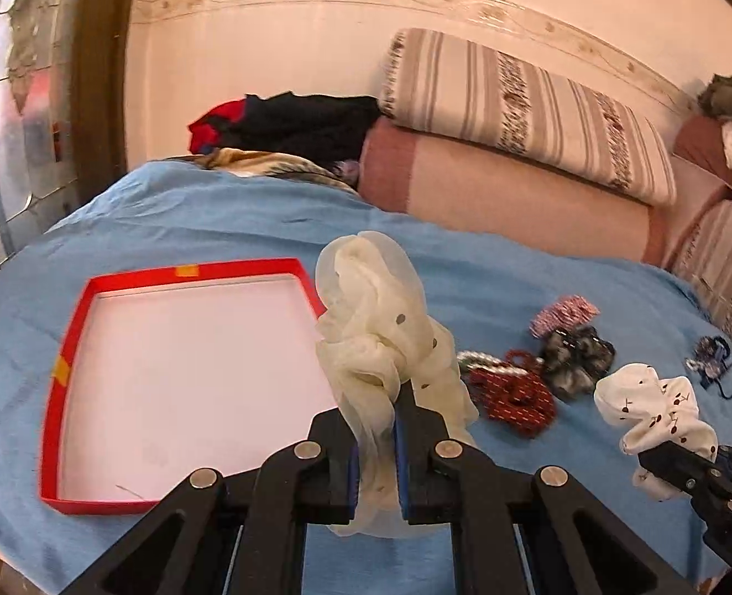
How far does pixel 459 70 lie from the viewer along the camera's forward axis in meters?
0.57

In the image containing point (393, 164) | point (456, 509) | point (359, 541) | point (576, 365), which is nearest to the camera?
point (456, 509)

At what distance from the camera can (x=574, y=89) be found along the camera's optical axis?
1.955ft

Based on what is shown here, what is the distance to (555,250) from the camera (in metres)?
0.68

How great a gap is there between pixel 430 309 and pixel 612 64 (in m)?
0.98

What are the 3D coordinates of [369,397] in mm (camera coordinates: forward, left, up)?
(90, -1, -27)

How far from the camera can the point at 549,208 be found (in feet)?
2.10

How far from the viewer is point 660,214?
0.63 meters

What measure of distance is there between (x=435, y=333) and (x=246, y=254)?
1.249 feet

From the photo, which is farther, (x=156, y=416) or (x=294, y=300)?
(x=294, y=300)

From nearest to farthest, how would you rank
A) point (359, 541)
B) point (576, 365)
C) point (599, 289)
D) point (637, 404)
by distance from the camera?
1. point (637, 404)
2. point (359, 541)
3. point (576, 365)
4. point (599, 289)

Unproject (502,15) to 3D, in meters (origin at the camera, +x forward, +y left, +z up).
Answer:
(0.623, -0.359, 0.763)

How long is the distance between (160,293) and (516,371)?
15.15 inches

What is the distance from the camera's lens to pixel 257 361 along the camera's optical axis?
291 millimetres

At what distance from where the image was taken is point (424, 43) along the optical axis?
0.58 meters

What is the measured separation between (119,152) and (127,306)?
929 millimetres

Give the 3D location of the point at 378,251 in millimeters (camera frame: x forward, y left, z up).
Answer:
(127, -5, 17)

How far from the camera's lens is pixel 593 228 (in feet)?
2.10

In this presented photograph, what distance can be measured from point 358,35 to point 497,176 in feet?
1.81

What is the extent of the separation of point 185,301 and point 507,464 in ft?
1.16

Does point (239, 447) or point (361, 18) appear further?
point (361, 18)

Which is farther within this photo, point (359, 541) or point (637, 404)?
point (359, 541)

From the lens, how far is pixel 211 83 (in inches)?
32.23
